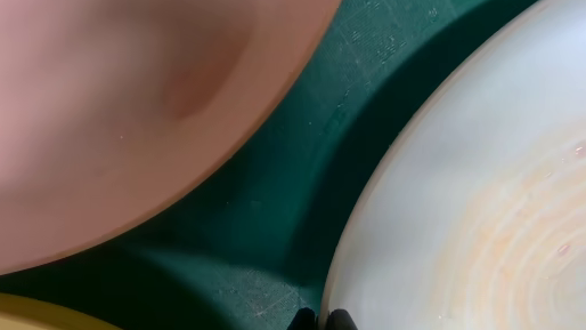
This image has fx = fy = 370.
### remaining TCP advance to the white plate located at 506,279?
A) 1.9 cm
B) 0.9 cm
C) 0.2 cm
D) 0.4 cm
A

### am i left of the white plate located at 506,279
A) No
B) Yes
B

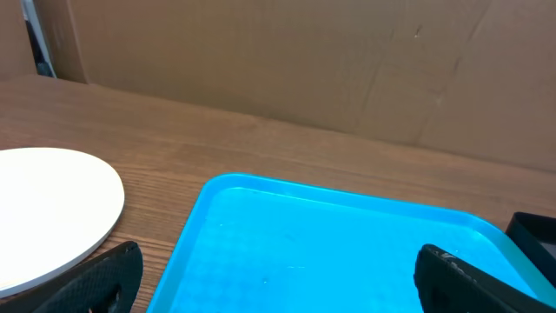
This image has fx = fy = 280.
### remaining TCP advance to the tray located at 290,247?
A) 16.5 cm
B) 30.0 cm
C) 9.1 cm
A

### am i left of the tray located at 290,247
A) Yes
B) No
A

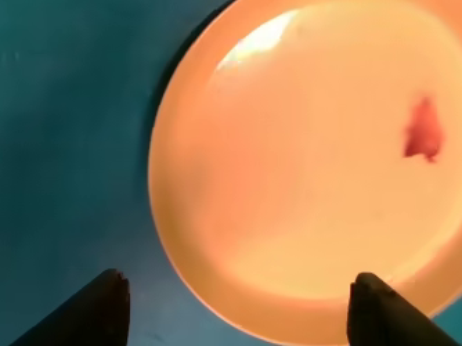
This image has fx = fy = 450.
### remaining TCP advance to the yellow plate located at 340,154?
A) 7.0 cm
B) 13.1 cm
B

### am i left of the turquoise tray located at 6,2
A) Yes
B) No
B

